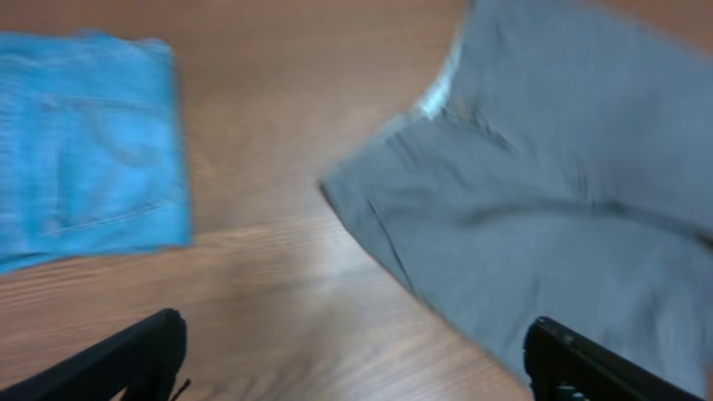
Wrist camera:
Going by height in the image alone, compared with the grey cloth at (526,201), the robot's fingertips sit lower.
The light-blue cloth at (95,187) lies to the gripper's left.
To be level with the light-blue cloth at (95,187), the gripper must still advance 27.0 centimetres.
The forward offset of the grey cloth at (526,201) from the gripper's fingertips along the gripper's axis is 35.1 centimetres.
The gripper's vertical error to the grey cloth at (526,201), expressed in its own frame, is 13.4 centimetres down.
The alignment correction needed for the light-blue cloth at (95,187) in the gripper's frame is 27.3 centimetres left and 7.9 centimetres down.
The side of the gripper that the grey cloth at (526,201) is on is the right.
